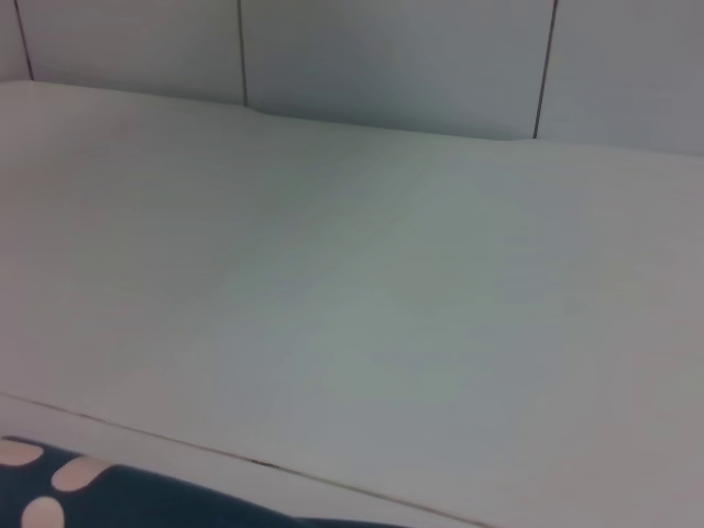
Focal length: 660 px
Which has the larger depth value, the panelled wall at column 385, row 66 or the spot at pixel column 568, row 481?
the panelled wall at column 385, row 66

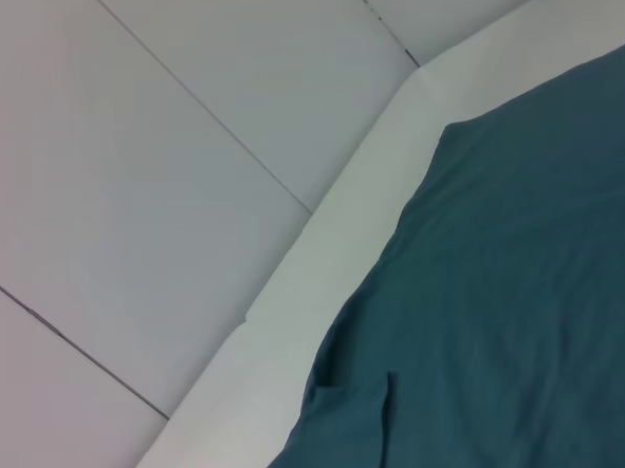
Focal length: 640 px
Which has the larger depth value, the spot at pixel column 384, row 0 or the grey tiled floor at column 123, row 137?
the spot at pixel column 384, row 0

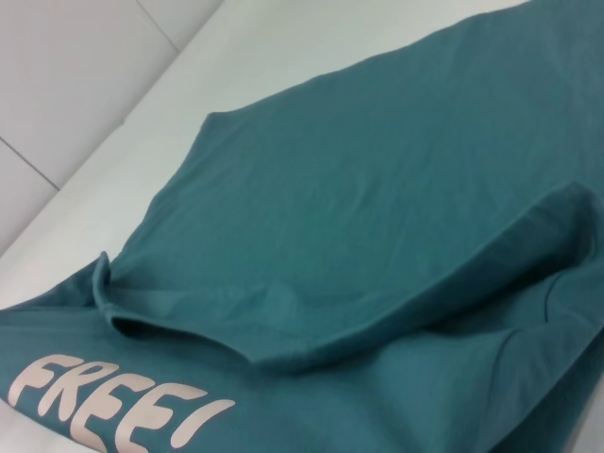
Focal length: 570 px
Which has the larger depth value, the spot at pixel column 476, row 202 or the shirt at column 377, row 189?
the shirt at column 377, row 189

